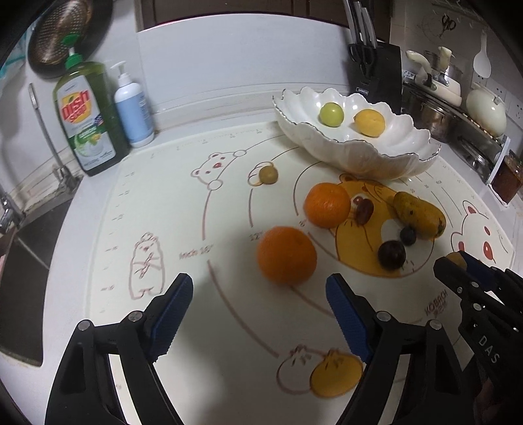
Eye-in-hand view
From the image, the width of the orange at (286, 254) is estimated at 1.8 inches.
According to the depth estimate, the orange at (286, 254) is 5.3 inches from the camera.
